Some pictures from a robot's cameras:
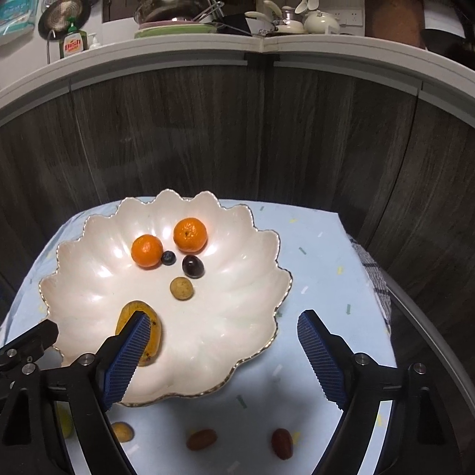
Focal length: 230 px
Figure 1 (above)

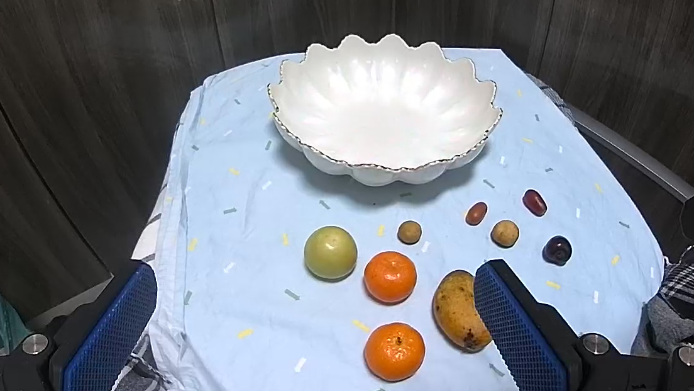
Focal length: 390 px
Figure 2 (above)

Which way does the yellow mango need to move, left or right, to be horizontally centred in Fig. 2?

left

